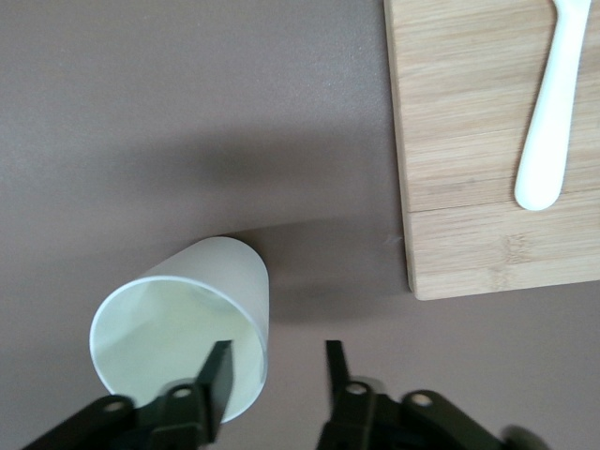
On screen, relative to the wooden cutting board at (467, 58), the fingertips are lower.
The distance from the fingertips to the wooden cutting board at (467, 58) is 0.171 m.
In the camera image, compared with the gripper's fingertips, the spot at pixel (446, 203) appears higher.
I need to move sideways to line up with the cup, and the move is 0.068 m left.
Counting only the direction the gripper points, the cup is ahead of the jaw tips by 0.030 m.
